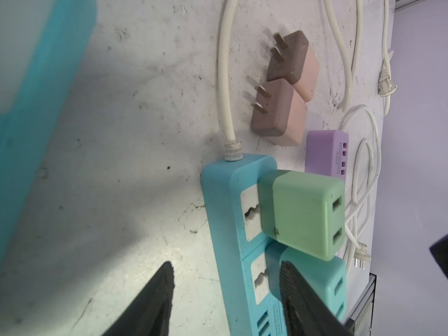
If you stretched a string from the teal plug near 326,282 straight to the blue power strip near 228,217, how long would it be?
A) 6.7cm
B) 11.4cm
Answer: A) 6.7cm
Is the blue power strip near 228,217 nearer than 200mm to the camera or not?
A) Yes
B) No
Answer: A) Yes
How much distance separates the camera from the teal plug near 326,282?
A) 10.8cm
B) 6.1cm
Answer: A) 10.8cm
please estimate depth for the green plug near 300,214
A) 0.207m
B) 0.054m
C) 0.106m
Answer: C) 0.106m
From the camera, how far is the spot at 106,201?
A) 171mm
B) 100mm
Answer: B) 100mm
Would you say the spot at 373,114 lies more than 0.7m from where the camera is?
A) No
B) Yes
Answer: A) No
